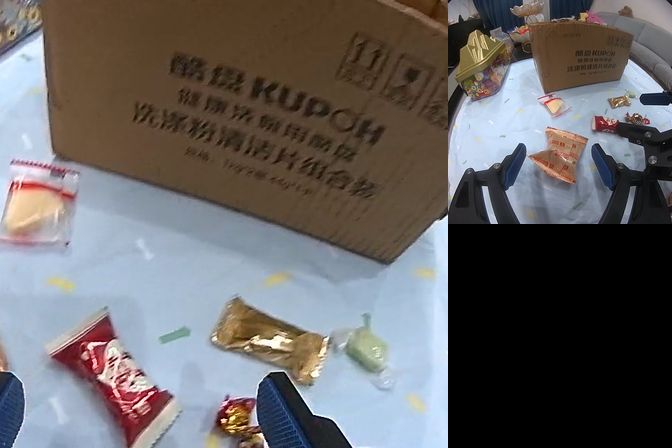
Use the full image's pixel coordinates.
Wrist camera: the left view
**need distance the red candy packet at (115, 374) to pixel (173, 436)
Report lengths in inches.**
That's roughly 1.6 inches.

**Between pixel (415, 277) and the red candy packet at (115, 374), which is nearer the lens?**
The red candy packet at (115, 374), I think.

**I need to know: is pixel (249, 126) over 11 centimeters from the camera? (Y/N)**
Y

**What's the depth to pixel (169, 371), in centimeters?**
About 18.1 centimeters from the camera.

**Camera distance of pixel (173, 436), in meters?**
It's roughly 0.162 meters from the lens.

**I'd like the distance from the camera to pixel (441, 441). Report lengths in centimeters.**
Roughly 19.1 centimeters from the viewpoint.

